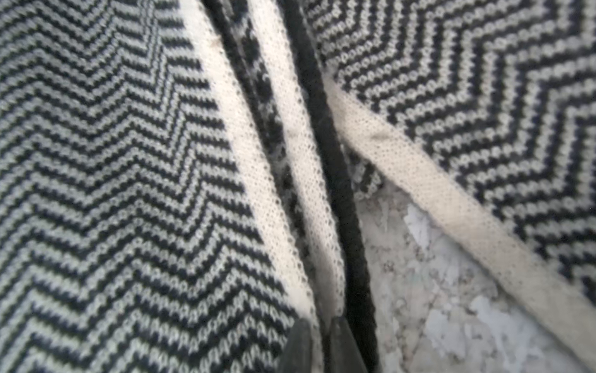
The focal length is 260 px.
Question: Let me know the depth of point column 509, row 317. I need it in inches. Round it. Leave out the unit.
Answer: 4

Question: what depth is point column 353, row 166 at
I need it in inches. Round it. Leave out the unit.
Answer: 5

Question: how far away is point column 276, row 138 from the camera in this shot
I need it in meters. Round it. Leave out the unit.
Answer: 0.12

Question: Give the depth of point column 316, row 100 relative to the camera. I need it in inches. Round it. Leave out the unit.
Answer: 5

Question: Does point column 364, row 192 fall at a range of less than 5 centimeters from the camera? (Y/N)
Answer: N

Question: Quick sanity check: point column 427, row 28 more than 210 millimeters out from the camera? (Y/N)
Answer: N

